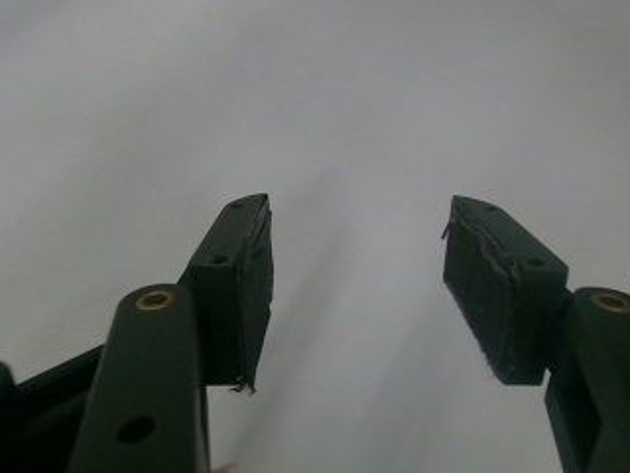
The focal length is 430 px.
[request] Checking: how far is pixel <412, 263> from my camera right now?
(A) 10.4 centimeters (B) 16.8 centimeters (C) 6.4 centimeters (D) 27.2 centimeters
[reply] (B) 16.8 centimeters
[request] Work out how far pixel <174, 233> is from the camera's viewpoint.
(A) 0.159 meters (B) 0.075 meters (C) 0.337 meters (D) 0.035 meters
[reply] (A) 0.159 meters
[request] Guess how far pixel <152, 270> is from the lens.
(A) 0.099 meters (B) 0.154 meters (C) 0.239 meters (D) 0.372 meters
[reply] (B) 0.154 meters
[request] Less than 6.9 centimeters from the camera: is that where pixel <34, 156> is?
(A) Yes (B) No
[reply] (B) No
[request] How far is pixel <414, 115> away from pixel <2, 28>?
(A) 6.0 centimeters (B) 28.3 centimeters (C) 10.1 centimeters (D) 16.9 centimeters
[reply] (D) 16.9 centimeters
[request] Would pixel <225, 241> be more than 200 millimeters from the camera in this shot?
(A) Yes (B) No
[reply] (B) No
